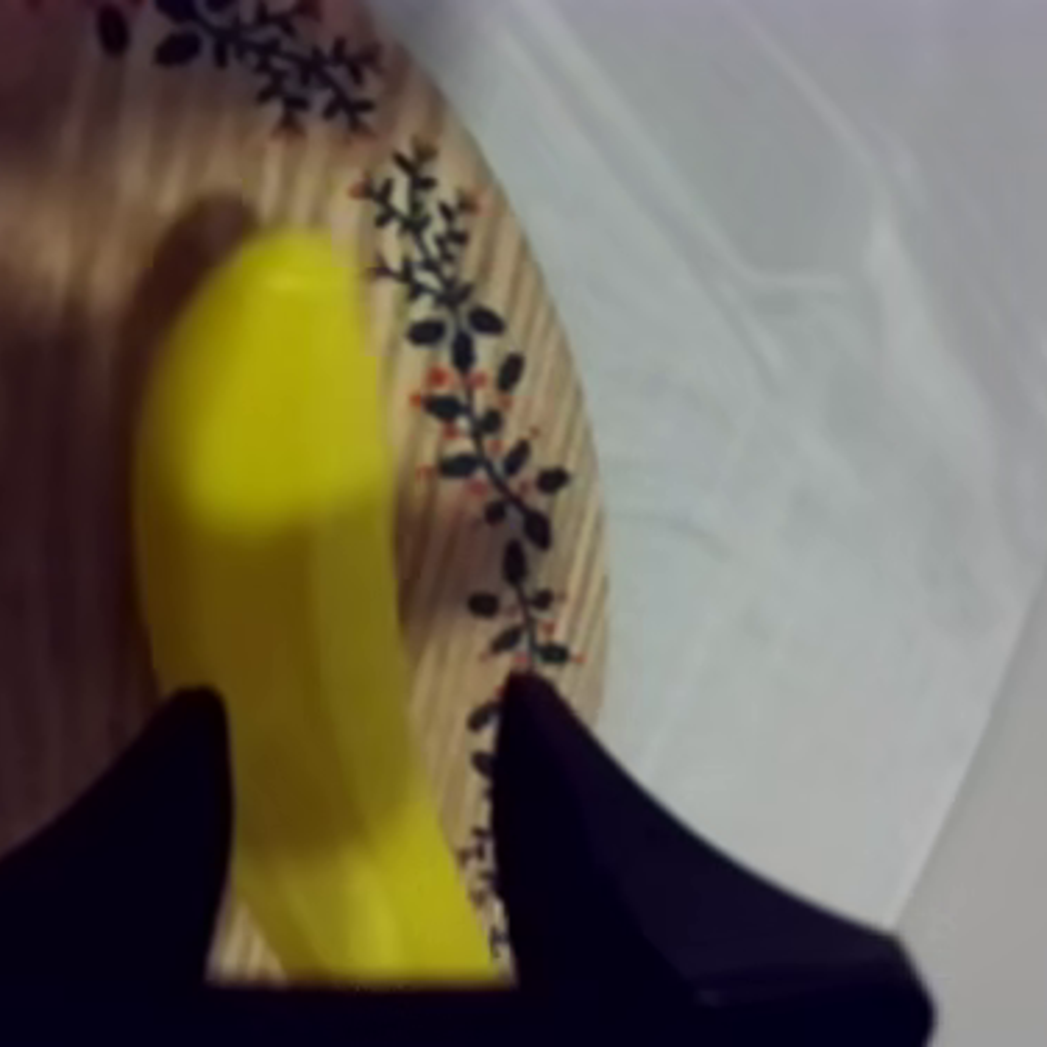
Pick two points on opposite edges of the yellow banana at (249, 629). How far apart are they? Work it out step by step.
True span: about 3.8 cm
Opposite edges: (150, 648), (397, 602)
Span in the image = sqrt((397 - 150)^2 + (648 - 602)^2) = 251 px
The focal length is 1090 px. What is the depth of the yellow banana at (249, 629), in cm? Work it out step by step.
Distance from the camera = focal length * true span / span in the image = 1090 * 3.8 / 251 = 16.5 cm
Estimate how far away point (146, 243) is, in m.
0.15
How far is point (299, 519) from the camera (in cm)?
15.3
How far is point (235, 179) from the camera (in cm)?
15.5
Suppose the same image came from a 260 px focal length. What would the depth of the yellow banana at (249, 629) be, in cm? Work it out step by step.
Distance from the camera = focal length * true span / span in the image = 260 * 3.8 / 251 = 3.9 cm
